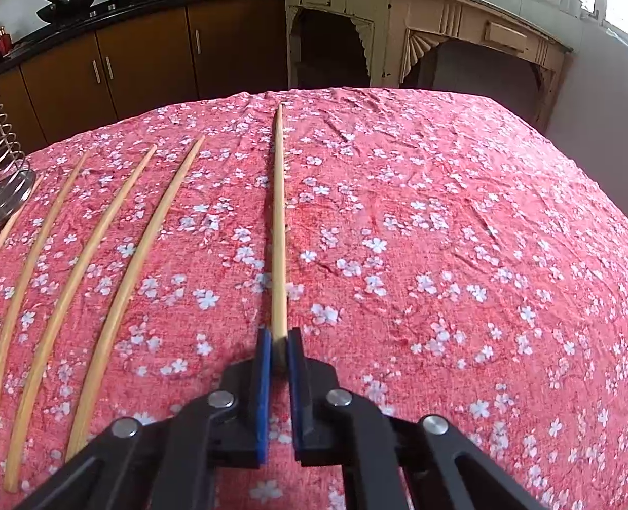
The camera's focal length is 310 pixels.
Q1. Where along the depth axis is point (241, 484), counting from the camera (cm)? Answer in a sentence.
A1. Point (241, 484) sits 8.8 centimetres from the camera.

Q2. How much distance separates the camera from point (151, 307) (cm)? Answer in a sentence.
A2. The camera is separated from point (151, 307) by 13.3 centimetres.

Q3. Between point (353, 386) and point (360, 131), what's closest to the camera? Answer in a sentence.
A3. Between point (353, 386) and point (360, 131), the one closer to the camera is point (353, 386).

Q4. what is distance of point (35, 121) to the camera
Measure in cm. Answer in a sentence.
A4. Point (35, 121) is at a depth of 84.2 centimetres.

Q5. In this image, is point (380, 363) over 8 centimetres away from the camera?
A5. yes

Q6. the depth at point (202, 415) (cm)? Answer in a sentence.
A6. Judging by eye, point (202, 415) is 6.3 centimetres from the camera.

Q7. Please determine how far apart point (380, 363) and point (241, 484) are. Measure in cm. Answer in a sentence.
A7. The real-world distance between point (380, 363) and point (241, 484) is approximately 7.5 centimetres.

